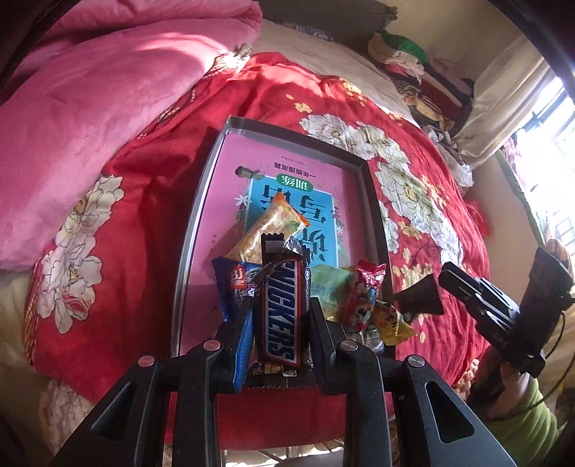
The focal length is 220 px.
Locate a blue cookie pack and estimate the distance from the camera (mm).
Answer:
(234, 283), 155 mm

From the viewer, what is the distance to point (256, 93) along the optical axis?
1.105 feet

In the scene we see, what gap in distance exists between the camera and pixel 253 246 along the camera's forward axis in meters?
0.20

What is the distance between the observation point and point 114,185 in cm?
19.9

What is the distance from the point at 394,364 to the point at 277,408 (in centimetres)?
16.3

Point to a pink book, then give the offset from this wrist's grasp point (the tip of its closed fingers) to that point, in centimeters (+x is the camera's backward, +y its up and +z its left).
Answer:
(287, 179), offset (-15.0, 12.2, -0.6)

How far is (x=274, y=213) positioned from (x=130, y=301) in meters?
0.17

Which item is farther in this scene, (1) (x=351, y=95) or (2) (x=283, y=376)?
(1) (x=351, y=95)

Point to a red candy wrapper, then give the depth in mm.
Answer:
(361,294), 191 mm

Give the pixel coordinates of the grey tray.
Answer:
[196, 230]

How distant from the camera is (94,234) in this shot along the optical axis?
17.7 centimetres

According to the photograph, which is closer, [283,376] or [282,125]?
[283,376]

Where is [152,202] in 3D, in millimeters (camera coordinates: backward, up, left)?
(-216, 50, 147)

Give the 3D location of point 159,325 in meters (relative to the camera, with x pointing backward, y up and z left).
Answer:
(-0.168, -0.071, 0.110)

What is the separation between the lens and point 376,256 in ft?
0.89

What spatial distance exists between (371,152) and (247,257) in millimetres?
339

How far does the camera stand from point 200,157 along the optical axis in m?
0.23

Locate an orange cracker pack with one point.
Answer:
(270, 230)

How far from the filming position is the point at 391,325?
0.18 meters

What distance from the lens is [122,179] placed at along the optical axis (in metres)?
0.20

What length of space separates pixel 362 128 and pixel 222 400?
0.54 m

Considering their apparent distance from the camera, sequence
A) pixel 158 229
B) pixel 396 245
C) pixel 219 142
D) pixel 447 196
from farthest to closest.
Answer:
1. pixel 447 196
2. pixel 396 245
3. pixel 219 142
4. pixel 158 229

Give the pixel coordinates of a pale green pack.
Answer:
(329, 287)
